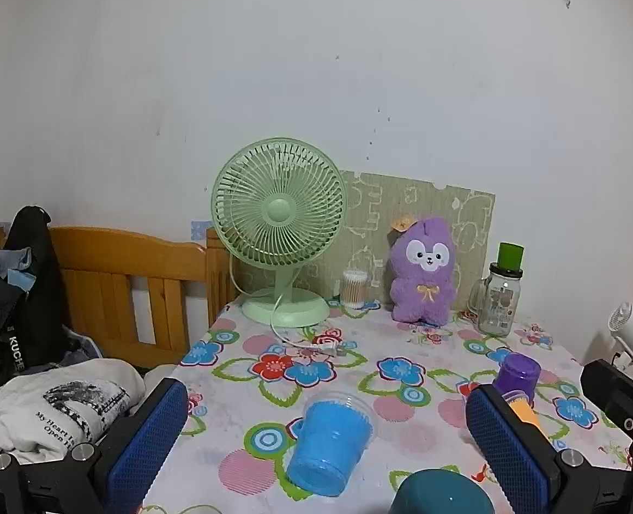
### Report the depth value at point (442, 61). Report lengths in cm. Round it.
Maybe 62 centimetres.

### Less than 40 centimetres from the camera: is that where point (193, 273) is? True or false?
false

### Depth reading at point (503, 80) in cm? Round it.
Looks like 61 centimetres.

### Estimate the camera's range to point (88, 257). Report lengths in cm. Round it.
Depth: 73 centimetres.

### Say how far point (503, 80) is from point (442, 61). Report lengths in cm. Round it.
About 15 centimetres, straight-line.

